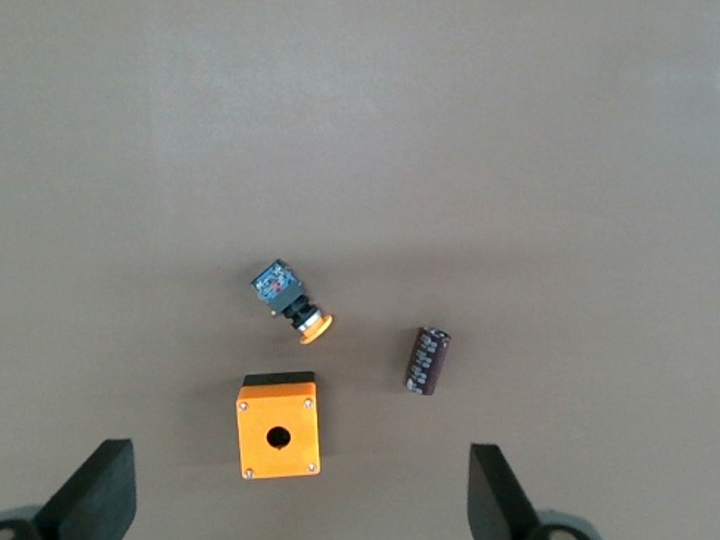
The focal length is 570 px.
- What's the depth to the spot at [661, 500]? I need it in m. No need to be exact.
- 0.64 m
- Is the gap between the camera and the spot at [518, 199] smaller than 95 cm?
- yes
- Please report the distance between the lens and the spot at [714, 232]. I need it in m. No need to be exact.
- 0.59 m
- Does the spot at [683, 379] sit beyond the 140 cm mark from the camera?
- no
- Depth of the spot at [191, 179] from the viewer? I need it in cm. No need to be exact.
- 53 cm
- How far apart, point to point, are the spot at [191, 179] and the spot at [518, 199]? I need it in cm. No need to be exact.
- 32 cm
